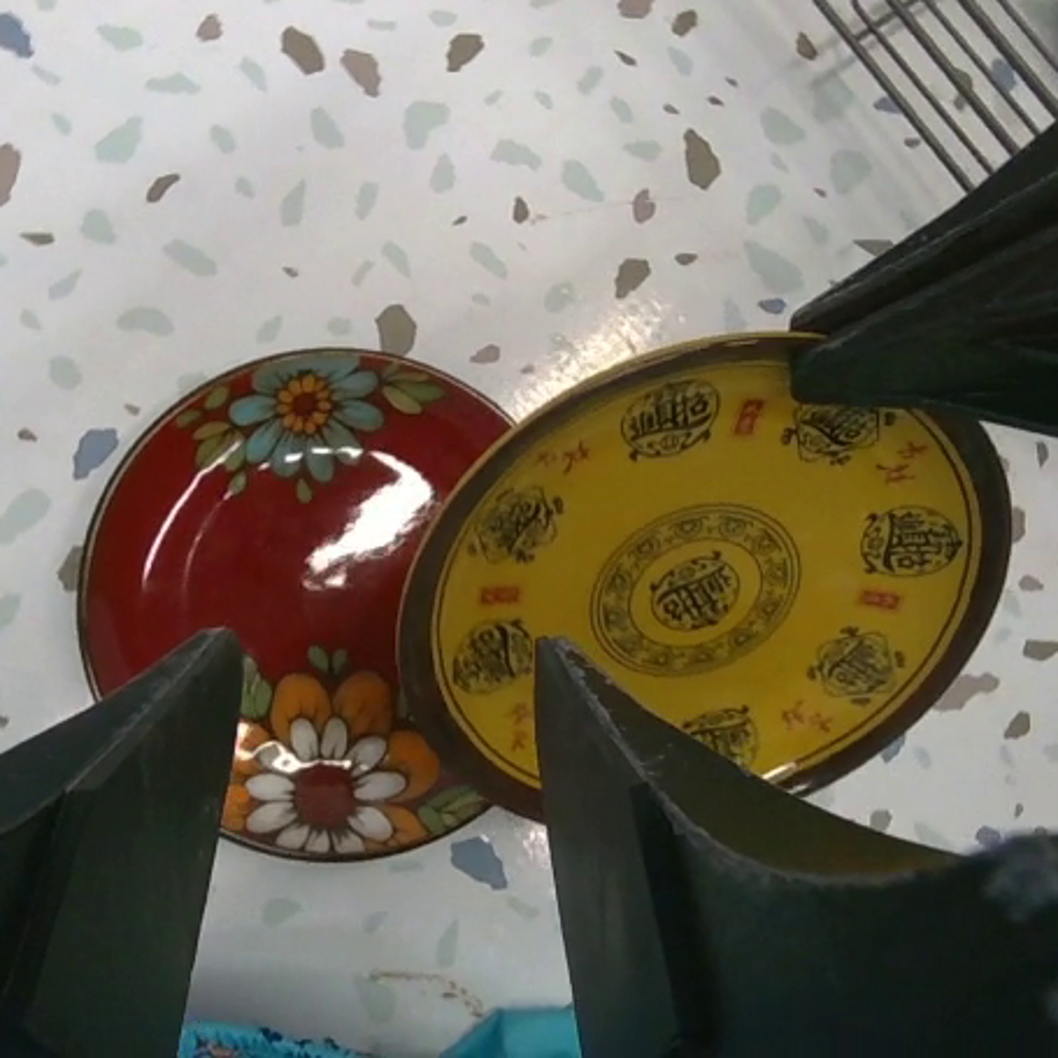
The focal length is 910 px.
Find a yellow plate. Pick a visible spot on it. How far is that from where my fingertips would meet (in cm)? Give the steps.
Where the fingertips would meet: at (385, 657), depth ≈ 14.8 cm
Yellow plate: at (780, 568), depth ≈ 23.3 cm
Ahead = object depth - fingertip depth = 23.3 - 14.8 = 8.5 cm
Right of the fingertips ≈ 9.7 cm
Down from the fingertips ≈ -0.9 cm
Total distance = √(ahead² + right² + down²) = √(8.5² + 9.7² + (-0.9)²) = 12.9 cm
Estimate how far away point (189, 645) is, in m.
0.137
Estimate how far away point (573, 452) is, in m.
0.204
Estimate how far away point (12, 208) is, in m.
0.307
